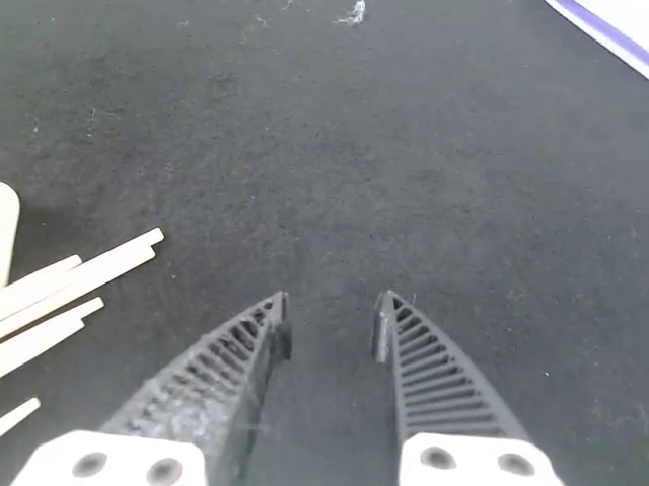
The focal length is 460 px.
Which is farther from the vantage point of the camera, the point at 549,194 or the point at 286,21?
the point at 286,21

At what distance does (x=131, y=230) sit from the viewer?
0.211 m

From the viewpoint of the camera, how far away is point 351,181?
0.725ft

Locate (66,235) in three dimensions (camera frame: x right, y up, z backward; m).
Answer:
(-0.115, 0.000, -0.210)

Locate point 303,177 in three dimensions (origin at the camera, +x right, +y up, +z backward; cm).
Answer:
(-0.7, 2.8, -22.3)

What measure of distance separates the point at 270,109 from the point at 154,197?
0.250 feet

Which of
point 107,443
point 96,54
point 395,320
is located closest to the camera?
point 107,443

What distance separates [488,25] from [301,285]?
0.644 ft

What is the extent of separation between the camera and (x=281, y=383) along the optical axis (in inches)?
6.94

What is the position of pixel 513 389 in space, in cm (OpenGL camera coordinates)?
(7.3, -5.7, -17.3)

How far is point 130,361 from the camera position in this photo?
0.182 m

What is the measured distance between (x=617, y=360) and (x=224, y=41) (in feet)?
0.836

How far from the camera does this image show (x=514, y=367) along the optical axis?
177 millimetres

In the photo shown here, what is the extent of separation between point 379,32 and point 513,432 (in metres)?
0.244

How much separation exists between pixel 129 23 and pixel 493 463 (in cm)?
30.3

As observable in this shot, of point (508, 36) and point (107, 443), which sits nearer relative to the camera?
point (107, 443)

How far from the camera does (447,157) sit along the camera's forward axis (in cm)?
22.7

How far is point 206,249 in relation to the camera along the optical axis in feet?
0.671

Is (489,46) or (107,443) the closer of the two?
(107,443)

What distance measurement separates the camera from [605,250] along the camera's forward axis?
7.87 inches

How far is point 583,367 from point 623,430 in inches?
0.97

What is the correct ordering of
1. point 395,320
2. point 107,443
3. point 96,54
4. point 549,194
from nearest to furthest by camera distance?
point 107,443 → point 395,320 → point 549,194 → point 96,54

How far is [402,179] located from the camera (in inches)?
8.70
